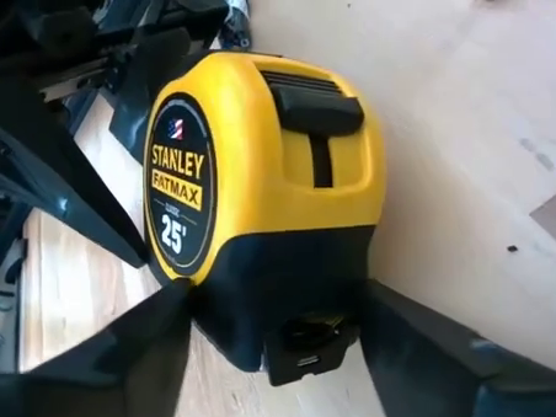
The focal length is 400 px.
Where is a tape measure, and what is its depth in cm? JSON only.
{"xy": [265, 185], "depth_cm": 8.2}
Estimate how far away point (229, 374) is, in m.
0.167
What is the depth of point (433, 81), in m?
0.128
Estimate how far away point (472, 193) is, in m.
0.110
